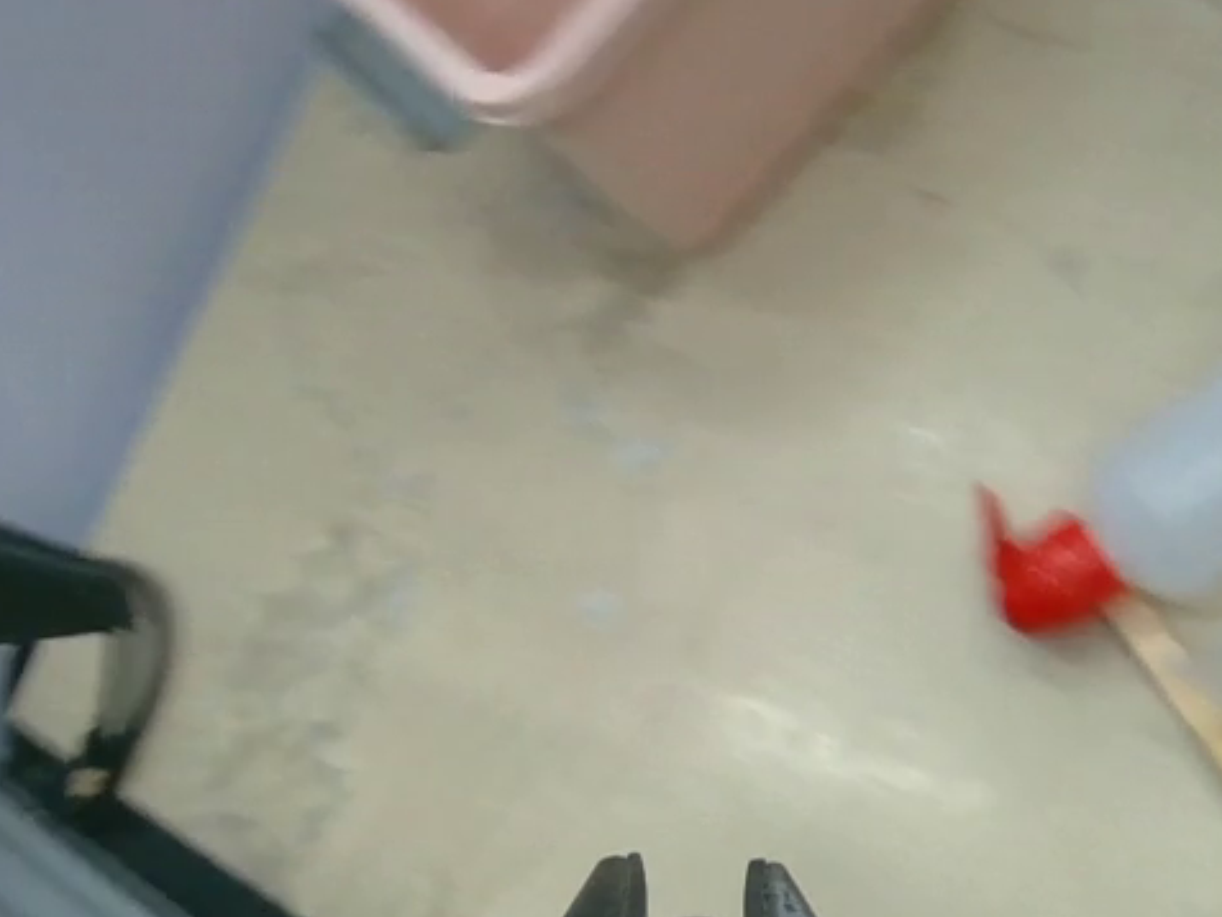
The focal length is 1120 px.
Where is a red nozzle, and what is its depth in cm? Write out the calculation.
Location: (1056, 582)
Edges: (991, 565), (1092, 540)
Apparent size = √((1092 - 991)² + (565 - 540)²) = 104 px
Physical size ≈ 3.5 cm
Depth = focal length · physical size / apparent size = 1120 · 3.5 / 104 = 37.7 cm
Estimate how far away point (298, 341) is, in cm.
59.8
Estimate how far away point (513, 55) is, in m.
0.572
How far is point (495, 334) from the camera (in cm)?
54.0
